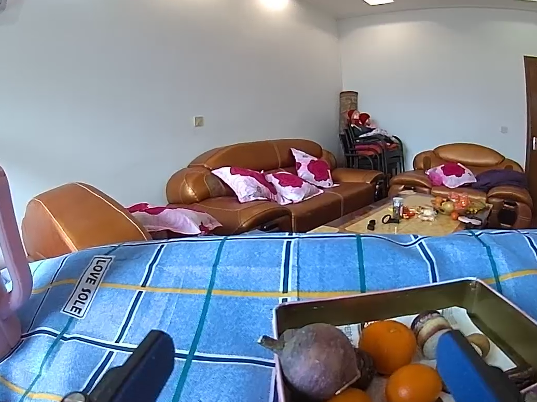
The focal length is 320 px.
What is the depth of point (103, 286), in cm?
31.3
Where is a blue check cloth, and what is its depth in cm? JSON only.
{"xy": [220, 282], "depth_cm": 32.2}
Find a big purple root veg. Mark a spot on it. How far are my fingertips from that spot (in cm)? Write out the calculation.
Where the fingertips would meet: pixel (303, 325), depth ≈ 13.1 cm
Big purple root veg: pixel (318, 360), depth ≈ 17.3 cm
Ahead = object depth − fingertip depth = 17.3 − 13.1 = 4.2 cm
Right of the fingertips ≈ 0.9 cm
Down from the fingertips ≈ 3.2 cm
Distance = √(ahead² + right² + down²) = √(4.2² + 0.9² + 3.2²) = 5.4 cm
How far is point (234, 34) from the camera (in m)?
2.57
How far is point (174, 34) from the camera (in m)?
2.08
